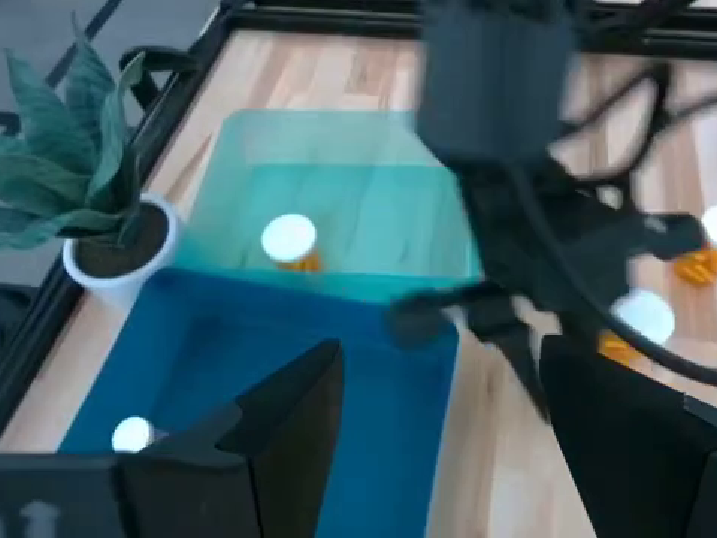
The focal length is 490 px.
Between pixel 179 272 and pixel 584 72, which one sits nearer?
pixel 179 272

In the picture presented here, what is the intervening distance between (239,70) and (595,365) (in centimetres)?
65.1

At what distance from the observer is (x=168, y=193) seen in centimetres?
54.3

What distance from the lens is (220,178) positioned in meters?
0.492

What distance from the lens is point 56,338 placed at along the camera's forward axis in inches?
18.47

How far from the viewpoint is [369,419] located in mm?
396

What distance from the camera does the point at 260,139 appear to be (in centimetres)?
52.4

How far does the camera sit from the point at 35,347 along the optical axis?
452 millimetres

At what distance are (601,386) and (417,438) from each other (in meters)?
0.330

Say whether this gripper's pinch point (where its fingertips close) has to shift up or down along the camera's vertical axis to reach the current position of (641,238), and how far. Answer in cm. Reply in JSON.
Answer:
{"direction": "up", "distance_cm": 3.4}

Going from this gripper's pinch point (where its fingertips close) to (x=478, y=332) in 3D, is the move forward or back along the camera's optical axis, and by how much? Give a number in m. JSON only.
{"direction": "forward", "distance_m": 0.151}

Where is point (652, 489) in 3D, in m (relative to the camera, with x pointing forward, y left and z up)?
(0.063, -0.040, -0.030)

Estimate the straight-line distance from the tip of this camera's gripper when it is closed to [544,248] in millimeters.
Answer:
130

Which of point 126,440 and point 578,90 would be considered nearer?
point 126,440

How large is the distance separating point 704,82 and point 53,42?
274.5 centimetres

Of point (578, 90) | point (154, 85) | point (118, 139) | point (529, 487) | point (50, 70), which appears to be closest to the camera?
point (118, 139)

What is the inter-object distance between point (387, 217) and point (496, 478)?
26.2 centimetres

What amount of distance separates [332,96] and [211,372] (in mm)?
356

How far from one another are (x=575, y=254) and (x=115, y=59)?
2487mm

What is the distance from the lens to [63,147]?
0.356m

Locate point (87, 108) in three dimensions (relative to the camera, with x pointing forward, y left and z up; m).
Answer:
(0.372, 0.200, 0.119)

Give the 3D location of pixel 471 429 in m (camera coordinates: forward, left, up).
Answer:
(0.381, -0.091, -0.129)

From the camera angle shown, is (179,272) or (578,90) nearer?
(179,272)

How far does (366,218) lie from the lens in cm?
49.5

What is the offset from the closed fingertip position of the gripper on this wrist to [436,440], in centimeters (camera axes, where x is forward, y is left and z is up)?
(27.2, -4.5, -11.6)

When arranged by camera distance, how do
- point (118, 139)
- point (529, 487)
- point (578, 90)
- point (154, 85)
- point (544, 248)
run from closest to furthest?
point (544, 248) → point (118, 139) → point (529, 487) → point (578, 90) → point (154, 85)

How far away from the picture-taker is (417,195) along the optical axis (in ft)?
1.647
